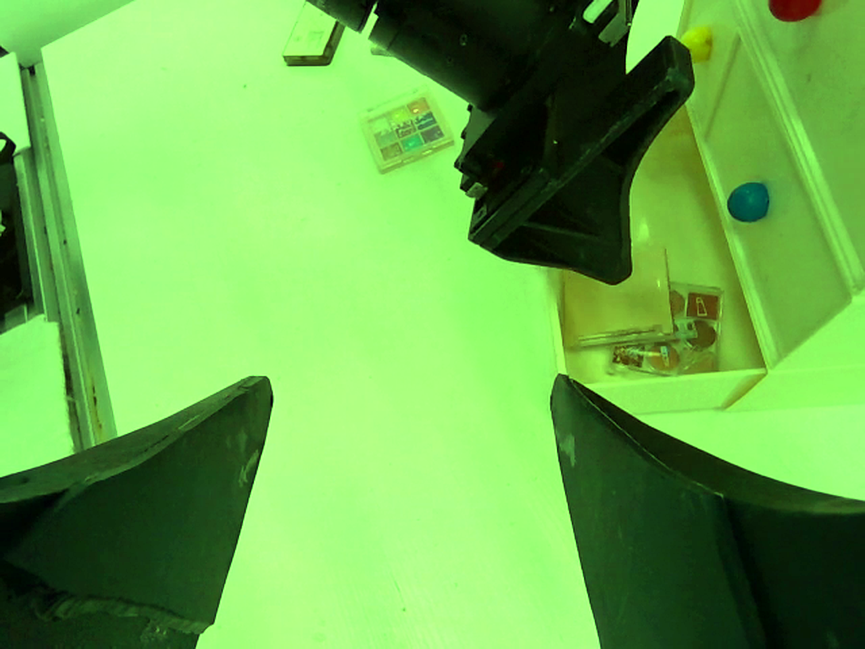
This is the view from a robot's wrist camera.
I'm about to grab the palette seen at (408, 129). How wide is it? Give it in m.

approximately 0.07 metres

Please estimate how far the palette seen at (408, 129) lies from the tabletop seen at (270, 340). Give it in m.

approximately 0.23 metres

